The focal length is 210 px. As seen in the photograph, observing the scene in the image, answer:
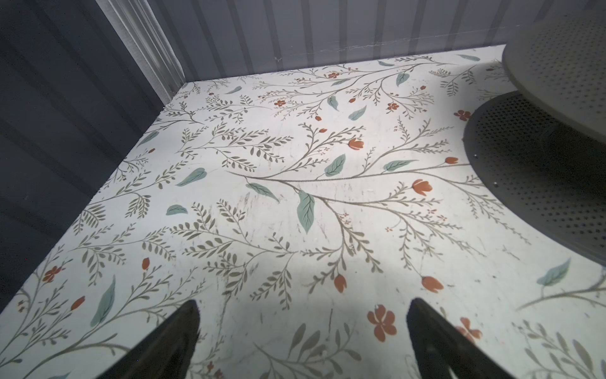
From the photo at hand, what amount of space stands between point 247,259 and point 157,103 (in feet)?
1.216

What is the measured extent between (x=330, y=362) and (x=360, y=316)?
0.096 ft

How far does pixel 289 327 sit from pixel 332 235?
0.065 metres

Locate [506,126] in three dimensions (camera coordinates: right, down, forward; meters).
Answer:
(0.194, -0.056, 0.202)

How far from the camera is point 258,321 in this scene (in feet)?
0.445

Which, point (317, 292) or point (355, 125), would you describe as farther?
point (355, 125)

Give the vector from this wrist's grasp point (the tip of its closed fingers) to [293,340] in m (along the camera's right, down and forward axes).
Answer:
(-0.005, 0.033, 0.033)

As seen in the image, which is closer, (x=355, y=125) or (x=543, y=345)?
(x=543, y=345)

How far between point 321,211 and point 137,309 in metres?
0.150

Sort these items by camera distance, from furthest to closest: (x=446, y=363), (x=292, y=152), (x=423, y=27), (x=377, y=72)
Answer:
(x=423, y=27)
(x=377, y=72)
(x=292, y=152)
(x=446, y=363)

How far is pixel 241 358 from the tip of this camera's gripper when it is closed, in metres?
0.064

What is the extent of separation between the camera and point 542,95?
4.96 inches

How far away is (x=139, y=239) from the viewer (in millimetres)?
187

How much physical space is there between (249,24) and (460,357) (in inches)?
17.00

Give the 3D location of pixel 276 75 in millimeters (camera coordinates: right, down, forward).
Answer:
(-44, -172, 342)

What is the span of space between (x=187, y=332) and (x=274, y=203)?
114 millimetres

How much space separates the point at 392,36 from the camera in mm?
343

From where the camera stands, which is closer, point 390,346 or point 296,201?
point 390,346

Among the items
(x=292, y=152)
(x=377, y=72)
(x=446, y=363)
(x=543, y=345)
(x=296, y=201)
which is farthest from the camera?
(x=377, y=72)

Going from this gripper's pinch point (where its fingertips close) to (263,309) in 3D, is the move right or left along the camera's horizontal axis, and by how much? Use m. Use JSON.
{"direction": "left", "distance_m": 0.026}

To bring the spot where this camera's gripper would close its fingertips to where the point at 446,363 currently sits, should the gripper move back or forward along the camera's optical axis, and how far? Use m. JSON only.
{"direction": "back", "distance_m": 0.024}

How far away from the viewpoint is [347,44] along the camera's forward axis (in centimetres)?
35.6

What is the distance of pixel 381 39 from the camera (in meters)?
0.347

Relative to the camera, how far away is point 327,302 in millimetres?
137

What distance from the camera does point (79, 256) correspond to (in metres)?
0.185

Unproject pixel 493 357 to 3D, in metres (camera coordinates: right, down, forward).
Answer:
(0.099, 0.081, 0.110)

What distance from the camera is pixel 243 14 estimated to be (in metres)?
0.337
